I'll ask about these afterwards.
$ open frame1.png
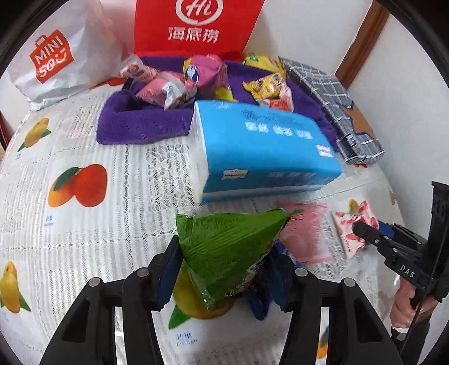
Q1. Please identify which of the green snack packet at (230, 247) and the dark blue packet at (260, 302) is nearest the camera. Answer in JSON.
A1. {"result": "green snack packet"}

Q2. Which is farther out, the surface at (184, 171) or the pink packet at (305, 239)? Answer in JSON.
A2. {"result": "surface at (184, 171)"}

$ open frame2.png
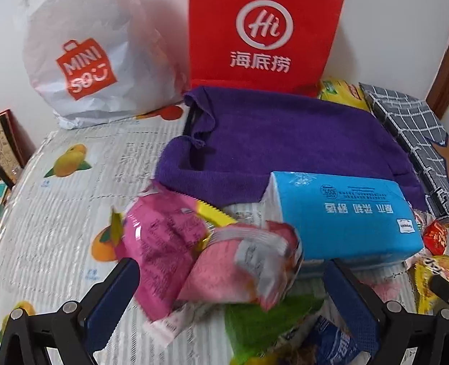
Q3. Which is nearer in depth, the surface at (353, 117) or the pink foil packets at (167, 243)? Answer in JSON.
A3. {"result": "pink foil packets at (167, 243)"}

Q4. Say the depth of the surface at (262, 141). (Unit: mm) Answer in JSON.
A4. {"result_mm": 307}

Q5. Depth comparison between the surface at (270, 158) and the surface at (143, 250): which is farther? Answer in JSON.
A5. {"result": "surface at (270, 158)"}

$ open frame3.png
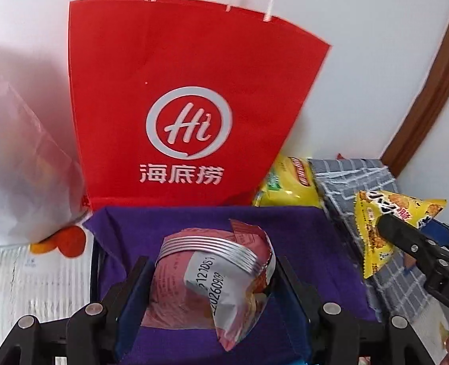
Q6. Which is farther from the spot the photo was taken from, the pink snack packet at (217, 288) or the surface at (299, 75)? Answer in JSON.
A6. {"result": "surface at (299, 75)"}

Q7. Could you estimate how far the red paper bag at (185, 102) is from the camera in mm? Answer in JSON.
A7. {"result_mm": 213}

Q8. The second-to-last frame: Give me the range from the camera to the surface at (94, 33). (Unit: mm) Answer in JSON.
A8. {"result_mm": 209}

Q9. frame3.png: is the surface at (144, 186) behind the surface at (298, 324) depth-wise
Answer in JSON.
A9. {"result": true}

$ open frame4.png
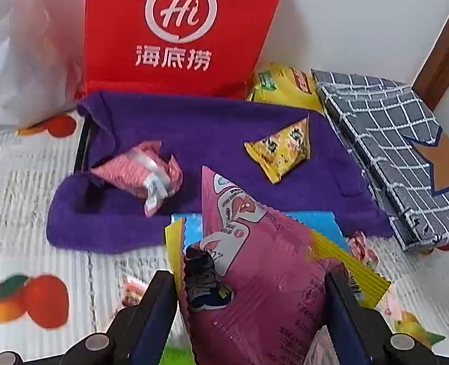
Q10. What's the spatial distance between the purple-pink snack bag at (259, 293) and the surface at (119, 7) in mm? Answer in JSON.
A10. {"result_mm": 351}

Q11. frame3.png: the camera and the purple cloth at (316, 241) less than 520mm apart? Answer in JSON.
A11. {"result": true}

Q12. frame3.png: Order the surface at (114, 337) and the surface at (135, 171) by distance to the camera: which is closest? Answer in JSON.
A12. {"result": "surface at (114, 337)"}

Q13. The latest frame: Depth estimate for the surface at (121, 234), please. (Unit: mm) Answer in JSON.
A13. {"result_mm": 274}

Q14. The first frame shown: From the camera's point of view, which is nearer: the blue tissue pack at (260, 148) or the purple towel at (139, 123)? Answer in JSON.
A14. {"result": "blue tissue pack"}

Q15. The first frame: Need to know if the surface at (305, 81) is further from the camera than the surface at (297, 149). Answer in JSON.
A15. {"result": true}

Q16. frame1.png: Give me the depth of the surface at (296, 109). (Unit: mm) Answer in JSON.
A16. {"result_mm": 287}

